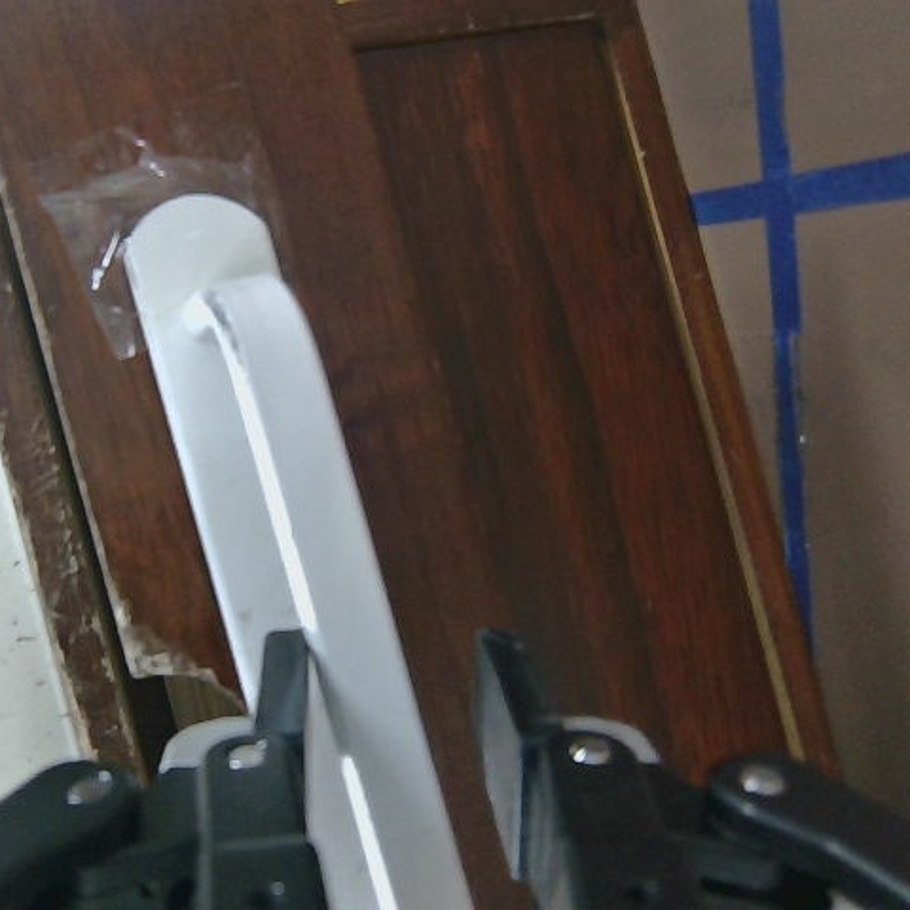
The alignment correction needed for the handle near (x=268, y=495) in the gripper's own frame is 0.8 in left and 1.3 in up.
